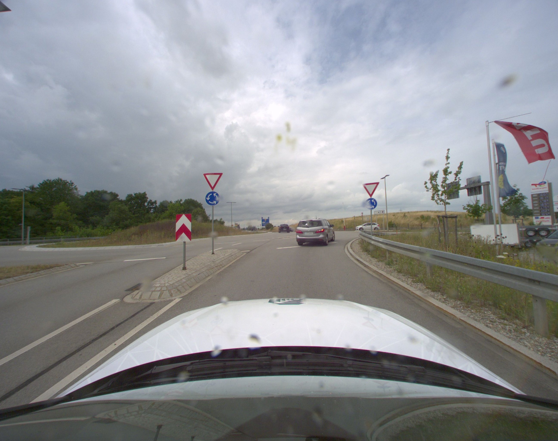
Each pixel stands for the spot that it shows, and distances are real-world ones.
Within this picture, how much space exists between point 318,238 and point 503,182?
15123mm

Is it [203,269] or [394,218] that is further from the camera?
[394,218]

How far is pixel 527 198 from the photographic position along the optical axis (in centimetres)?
2161

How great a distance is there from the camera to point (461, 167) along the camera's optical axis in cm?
1011

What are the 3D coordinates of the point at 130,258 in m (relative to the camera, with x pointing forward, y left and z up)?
(9.28, 6.78, -1.72)

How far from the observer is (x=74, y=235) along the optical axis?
40.9 meters

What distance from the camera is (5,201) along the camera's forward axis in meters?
40.4

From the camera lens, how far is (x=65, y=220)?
48.5 meters

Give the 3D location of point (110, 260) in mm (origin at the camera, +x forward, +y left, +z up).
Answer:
(8967, 7396, -1731)

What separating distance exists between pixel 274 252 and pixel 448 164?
379 inches

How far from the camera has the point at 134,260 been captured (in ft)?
28.3

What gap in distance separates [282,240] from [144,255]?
345 inches

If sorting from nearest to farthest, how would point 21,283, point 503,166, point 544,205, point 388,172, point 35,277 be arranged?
1. point 21,283
2. point 35,277
3. point 388,172
4. point 503,166
5. point 544,205

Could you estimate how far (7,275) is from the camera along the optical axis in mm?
5882

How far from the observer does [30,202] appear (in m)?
46.6

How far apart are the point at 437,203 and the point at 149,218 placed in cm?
6469

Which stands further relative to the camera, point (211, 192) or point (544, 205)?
point (544, 205)

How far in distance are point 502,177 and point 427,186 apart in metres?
9.30

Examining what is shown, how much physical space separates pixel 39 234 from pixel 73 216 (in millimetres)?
6513

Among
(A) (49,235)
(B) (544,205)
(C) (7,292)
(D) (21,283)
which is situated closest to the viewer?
(C) (7,292)

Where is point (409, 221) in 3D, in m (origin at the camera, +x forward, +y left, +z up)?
(52.31, -31.79, -0.42)

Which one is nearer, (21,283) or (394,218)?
(21,283)

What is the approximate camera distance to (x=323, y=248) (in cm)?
1084
